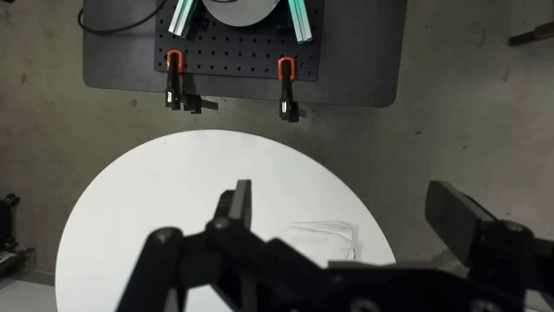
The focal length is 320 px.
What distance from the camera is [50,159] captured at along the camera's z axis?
174.5 centimetres

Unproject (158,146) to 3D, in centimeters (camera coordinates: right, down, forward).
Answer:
(-29.5, -2.6, 79.5)

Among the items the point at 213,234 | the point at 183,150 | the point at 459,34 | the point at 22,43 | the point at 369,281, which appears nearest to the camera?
the point at 369,281

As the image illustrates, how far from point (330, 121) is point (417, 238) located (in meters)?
0.68

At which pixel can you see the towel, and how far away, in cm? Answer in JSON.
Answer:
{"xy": [322, 238], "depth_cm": 73.4}

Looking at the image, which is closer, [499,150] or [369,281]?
[369,281]

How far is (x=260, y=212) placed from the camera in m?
0.77

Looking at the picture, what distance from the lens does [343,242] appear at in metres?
0.72

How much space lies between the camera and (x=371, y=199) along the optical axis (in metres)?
1.47

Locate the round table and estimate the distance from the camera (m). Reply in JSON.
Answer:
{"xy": [173, 182], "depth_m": 0.798}

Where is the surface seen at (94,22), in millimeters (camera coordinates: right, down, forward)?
(-446, -327, 777)

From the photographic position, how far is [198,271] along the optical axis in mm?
113

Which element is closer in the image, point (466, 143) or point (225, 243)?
point (225, 243)

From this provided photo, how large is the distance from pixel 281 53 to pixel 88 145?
1419mm

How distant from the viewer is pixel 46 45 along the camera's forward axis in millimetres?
1646

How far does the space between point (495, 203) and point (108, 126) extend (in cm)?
188.6

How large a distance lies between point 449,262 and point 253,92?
1278 mm

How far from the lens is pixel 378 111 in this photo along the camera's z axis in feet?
4.64

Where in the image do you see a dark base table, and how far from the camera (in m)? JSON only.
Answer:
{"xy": [355, 60], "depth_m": 0.697}

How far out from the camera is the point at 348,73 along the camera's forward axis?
702mm
